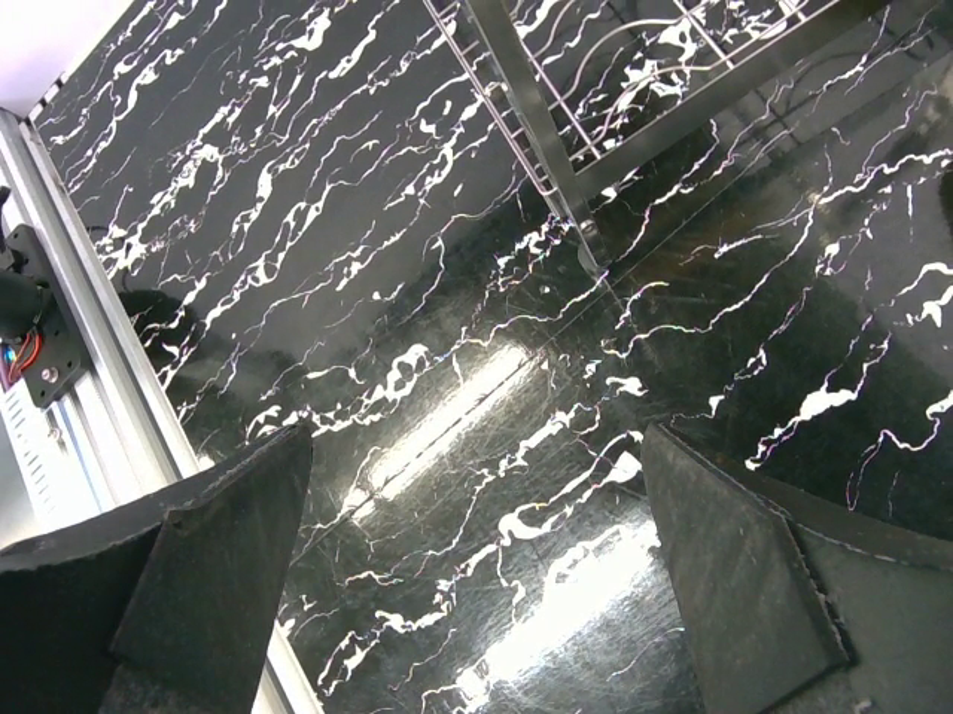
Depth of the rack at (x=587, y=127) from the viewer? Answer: Roughly 38.6 cm
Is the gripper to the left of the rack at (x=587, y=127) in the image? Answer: Yes
